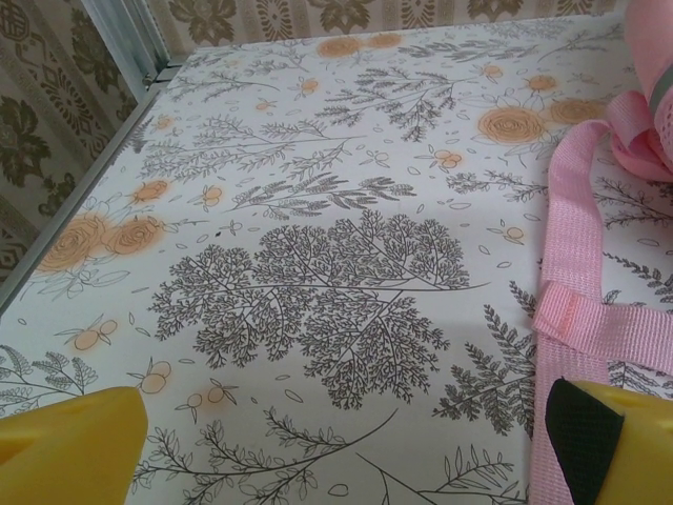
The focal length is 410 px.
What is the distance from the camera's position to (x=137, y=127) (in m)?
0.320

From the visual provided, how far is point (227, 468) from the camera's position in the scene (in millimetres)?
151

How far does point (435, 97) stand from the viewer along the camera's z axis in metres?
0.291

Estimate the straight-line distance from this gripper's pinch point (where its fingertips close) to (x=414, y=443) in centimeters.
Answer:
7.0

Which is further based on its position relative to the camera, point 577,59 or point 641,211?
point 577,59

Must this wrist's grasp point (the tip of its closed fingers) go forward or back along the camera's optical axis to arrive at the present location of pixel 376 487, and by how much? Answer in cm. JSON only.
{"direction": "forward", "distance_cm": 4.7}

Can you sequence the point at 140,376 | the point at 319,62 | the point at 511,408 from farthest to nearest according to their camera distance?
the point at 319,62 → the point at 140,376 → the point at 511,408

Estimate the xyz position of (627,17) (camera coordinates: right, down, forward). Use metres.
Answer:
(0.151, -0.124, 0.214)

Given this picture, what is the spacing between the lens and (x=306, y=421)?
159 millimetres

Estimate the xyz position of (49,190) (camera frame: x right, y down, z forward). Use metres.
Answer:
(-0.242, -0.052, 0.338)

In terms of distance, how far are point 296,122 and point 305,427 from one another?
8.34 inches

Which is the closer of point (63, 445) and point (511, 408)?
point (63, 445)

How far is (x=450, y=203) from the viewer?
222mm

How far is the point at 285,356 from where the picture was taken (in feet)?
0.584

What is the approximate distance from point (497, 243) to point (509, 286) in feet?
0.084

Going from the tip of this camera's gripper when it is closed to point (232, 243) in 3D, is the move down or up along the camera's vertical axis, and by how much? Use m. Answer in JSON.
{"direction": "up", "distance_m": 0.040}

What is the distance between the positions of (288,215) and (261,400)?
105mm

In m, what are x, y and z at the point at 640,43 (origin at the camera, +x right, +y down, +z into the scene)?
(0.143, -0.099, 0.193)

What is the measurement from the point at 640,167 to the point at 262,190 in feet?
0.678

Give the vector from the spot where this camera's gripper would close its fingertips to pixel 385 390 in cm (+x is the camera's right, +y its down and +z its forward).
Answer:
(1.6, 2.0, 6.9)

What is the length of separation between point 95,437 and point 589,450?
95 mm

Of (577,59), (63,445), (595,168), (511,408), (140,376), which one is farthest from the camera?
(577,59)

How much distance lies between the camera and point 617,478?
0.072 m

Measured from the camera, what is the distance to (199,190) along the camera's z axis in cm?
25.9

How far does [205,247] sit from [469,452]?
0.535ft

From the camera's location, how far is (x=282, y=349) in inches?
7.09

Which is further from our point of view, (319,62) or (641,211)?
(319,62)
